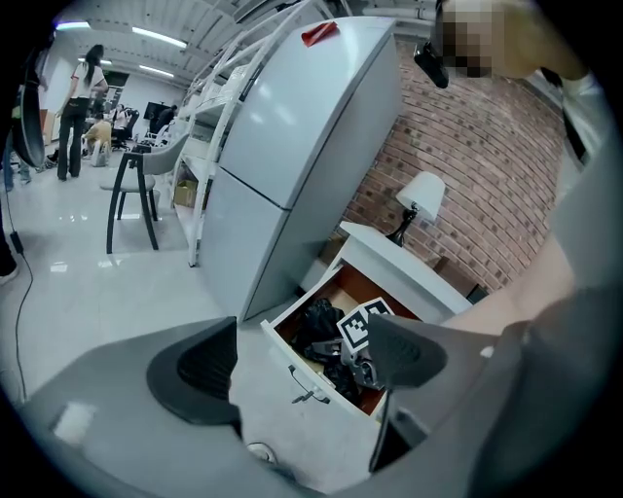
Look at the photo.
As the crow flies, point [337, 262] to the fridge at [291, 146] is 36.1 cm.
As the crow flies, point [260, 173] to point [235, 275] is 42.9 cm.
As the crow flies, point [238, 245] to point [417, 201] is 75.3 cm.
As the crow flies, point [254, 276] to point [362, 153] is 70.2 cm.
